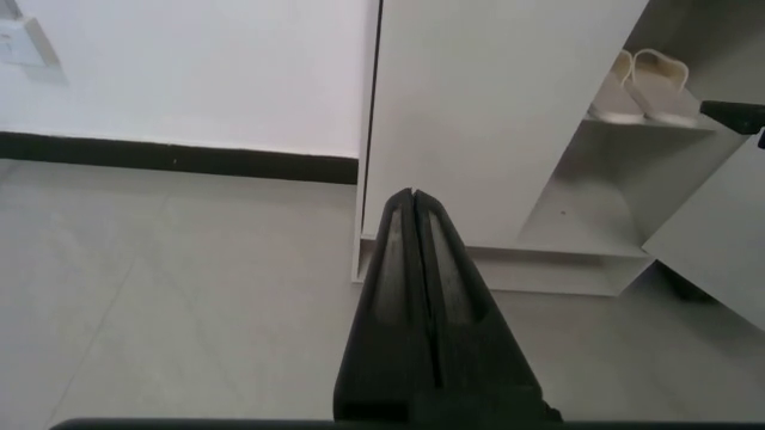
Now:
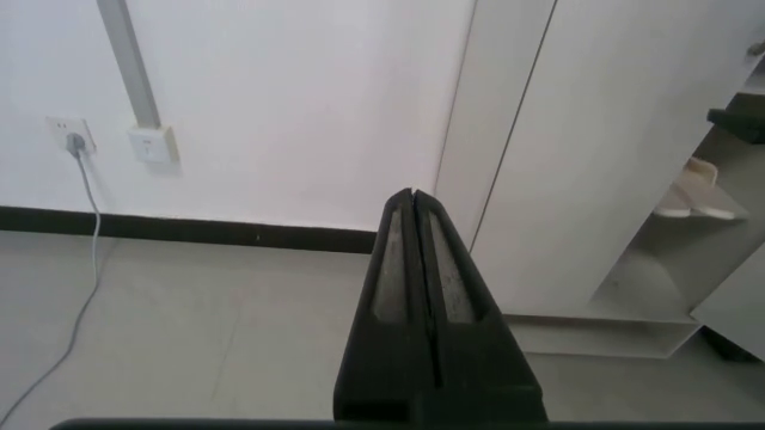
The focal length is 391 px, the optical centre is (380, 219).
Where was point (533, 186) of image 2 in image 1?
[423, 71]
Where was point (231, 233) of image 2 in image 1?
[139, 154]
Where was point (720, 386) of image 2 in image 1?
[674, 328]
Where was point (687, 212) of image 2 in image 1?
[639, 118]
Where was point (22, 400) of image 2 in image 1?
out of view
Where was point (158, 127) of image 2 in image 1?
[17, 17]
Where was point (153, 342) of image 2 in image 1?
[39, 268]
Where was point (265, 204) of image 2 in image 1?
[171, 121]
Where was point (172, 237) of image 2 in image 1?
[75, 158]
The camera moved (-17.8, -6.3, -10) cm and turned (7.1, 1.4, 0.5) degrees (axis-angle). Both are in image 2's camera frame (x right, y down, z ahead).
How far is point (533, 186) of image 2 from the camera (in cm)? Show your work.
Match in image 1: (423, 71)
Lens distortion: small
Corrected for the turn = (423, 71) rotated by (-7.1, -1.4, -0.5) degrees = (411, 124)
Disparity in x = 411 - 533 = -122 px
Pixels from centre = 411 - 380 = 31 px
Depth = (focal length * move right - pixels from centre * move ahead) / disparity = (391 * (-17.8) - 31 * (-10)) / (-122) = (-6959.8 - (-310)) / (-122) = -6649.8 / (-122) = 54.5 cm
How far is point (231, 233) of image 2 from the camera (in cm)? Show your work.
Match in image 1: (139, 154)
Lens distortion: small
Corrected for the turn = (139, 154) rotated by (-7.1, -1.4, -0.5) degrees = (128, 205)
Disparity in x = 128 - 231 = -103 px
Pixels from centre = 128 - 380 = -252 px
Depth = (focal length * move right - pixels from centre * move ahead) / disparity = (391 * (-17.8) - (-252) * (-10)) / (-103) = (-6959.8 - 2520) / (-103) = -9479.8 / (-103) = 92.0 cm
